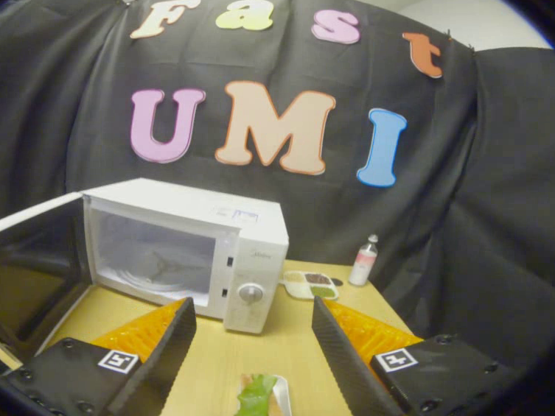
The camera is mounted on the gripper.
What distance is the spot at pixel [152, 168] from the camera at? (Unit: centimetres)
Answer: approximately 73.4 centimetres
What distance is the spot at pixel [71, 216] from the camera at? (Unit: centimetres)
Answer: approximately 30.2 centimetres
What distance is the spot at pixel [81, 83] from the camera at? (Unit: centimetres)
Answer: approximately 57.8 centimetres
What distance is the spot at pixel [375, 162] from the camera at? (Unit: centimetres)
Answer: approximately 76.3 centimetres
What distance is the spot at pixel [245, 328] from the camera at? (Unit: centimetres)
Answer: approximately 41.1 centimetres
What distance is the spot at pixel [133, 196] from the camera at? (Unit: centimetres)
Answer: approximately 42.1 centimetres
